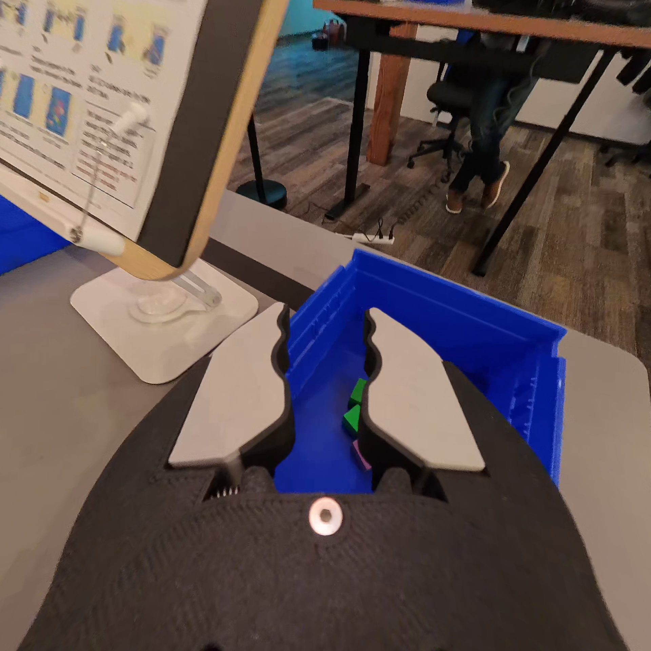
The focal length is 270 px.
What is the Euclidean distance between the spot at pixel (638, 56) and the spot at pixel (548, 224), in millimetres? 1161 mm.
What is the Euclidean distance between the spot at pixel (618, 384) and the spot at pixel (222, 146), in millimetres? 476 mm.
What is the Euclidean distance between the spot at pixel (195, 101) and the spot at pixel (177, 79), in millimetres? 22 mm.
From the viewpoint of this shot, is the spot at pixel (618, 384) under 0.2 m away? No.
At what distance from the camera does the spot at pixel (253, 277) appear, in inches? 16.5 in.
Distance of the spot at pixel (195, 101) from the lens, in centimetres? 16.4 cm.
